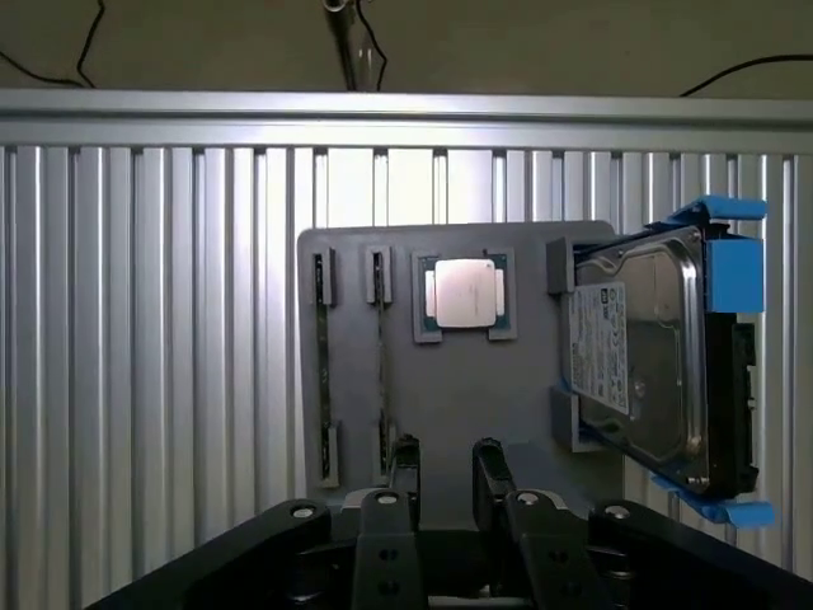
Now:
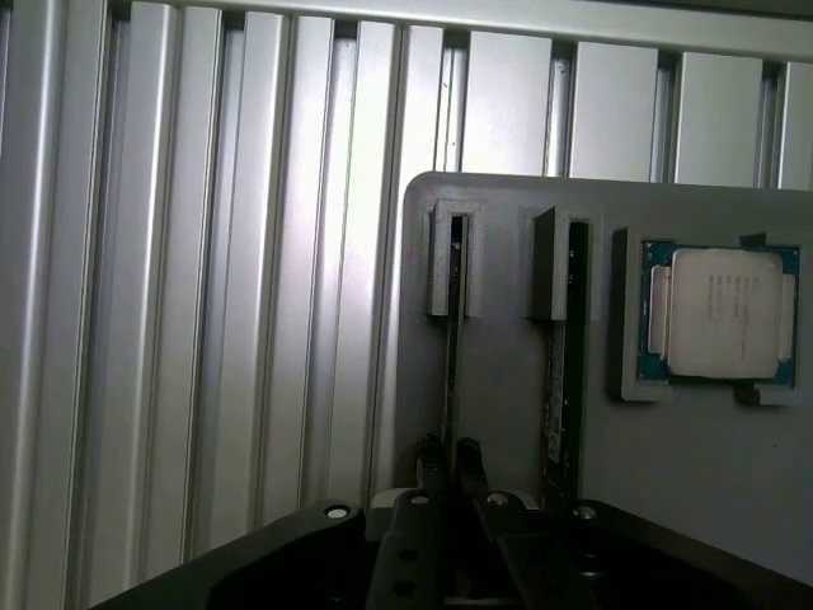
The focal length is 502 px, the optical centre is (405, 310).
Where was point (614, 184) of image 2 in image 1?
[410, 227]
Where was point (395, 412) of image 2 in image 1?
[301, 359]
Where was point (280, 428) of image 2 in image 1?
[240, 373]
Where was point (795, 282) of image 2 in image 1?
[504, 273]
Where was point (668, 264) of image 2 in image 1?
[433, 269]
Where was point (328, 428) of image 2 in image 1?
[267, 371]
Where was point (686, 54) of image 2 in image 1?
[449, 150]
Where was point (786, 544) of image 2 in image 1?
[520, 415]
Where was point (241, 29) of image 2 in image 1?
[203, 159]
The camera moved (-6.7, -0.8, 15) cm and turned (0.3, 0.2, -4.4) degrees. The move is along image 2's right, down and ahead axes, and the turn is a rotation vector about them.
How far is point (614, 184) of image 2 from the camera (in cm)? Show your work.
Match in image 1: (410, 227)
Lens distortion: small
With the camera's turn undone = (410, 227) rotated by (-0.3, -0.2, 4.4) degrees = (414, 230)
Disparity in x = 414 - 614 = -200 px
Pixels from centre = 414 - 405 = 9 px
Depth = (focal length * move right - pixels from centre * move ahead) / disparity = (502 * (-6.7) - 9 * 15) / (-200) = (-3363.4 - 135) / (-200) = -3498.4 / (-200) = 17.5 cm
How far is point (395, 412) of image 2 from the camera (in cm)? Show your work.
Match in image 1: (301, 359)
Lens distortion: small
With the camera's turn undone = (301, 359) rotated by (-0.3, -0.2, 4.4) degrees = (296, 353)
Disparity in x = 296 - 395 = -99 px
Pixels from centre = 296 - 405 = -109 px
Depth = (focal length * move right - pixels from centre * move ahead) / disparity = (502 * (-6.7) - (-109) * 15) / (-99) = (-3363.4 - (-1635)) / (-99) = -1728.4 / (-99) = 17.5 cm
